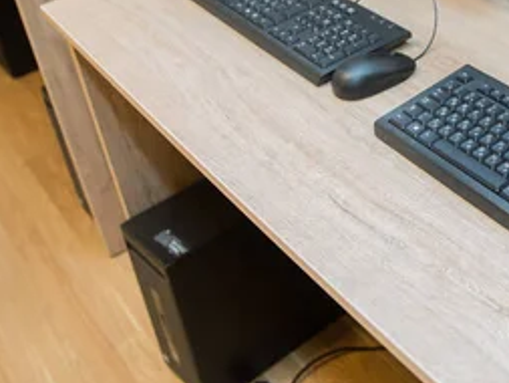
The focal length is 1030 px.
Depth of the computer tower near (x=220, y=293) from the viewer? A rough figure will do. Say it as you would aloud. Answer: Five feet
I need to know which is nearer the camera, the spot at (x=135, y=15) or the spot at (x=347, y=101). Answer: The spot at (x=347, y=101)
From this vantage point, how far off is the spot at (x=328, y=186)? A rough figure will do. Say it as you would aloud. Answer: Four feet
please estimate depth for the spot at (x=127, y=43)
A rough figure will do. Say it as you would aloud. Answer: Four feet
